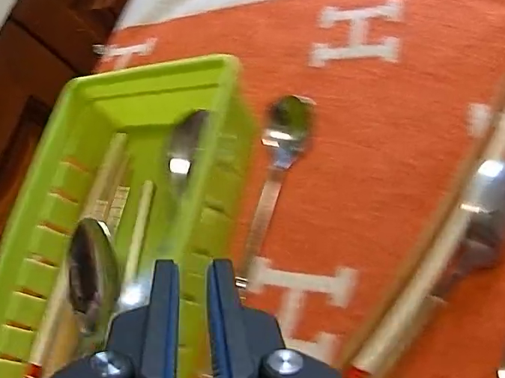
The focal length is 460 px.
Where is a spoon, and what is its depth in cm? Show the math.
Position in the image: (291, 115)
Opposite edges: (257, 254), (295, 96)
Size in pixels = √((295 − 257)² + (254 − 96)²) = 163 px
True size ≈ 8.0 cm
Distance from the camera = focal length × true size ÷ size in pixels = 460 × 8.0 ÷ 163 = 22.6 cm
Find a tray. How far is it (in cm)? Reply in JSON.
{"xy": [141, 102], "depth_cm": 26.3}
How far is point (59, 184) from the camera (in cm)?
26.2
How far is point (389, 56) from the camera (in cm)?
21.1
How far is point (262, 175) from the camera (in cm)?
22.2
